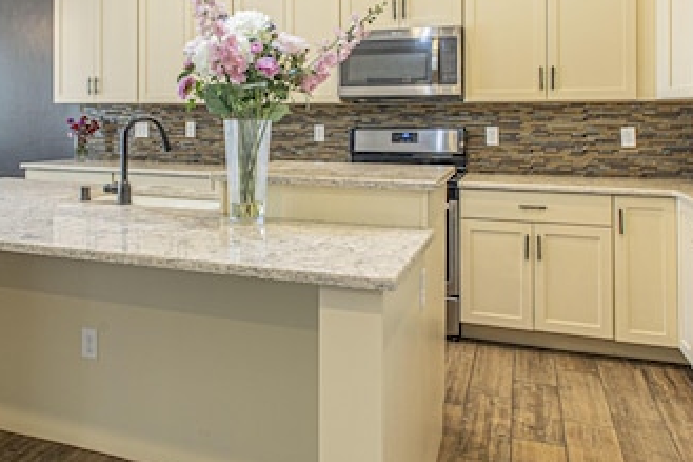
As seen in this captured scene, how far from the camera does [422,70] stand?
415 centimetres

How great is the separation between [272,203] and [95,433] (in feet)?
3.43

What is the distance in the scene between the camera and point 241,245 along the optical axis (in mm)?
1804

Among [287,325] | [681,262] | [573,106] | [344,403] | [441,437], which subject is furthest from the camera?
[573,106]

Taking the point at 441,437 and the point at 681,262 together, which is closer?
the point at 441,437

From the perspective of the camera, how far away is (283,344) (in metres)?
2.22

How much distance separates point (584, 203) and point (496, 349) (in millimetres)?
897

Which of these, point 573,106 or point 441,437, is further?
point 573,106

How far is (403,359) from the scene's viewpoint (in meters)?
1.86

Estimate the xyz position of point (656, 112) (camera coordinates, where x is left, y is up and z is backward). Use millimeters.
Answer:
(-1695, 674, -4273)

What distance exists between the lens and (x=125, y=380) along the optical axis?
240 centimetres

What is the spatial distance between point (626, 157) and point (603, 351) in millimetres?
1129

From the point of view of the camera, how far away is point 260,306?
87.4 inches

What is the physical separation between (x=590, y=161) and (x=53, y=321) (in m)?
3.21

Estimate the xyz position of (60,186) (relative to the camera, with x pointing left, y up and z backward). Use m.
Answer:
(1.26, 0.19, -2.98)

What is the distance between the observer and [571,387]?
3533 mm

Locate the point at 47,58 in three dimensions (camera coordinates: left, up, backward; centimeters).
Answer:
(233, 135, -518)

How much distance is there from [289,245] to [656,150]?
3.13 metres

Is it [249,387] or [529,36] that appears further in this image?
[529,36]

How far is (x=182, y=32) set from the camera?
4.67m

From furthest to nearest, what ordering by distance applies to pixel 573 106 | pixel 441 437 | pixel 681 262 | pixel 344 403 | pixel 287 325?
pixel 573 106, pixel 681 262, pixel 441 437, pixel 287 325, pixel 344 403

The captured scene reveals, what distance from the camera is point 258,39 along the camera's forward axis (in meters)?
1.99

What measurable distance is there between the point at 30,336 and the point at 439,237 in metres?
1.50
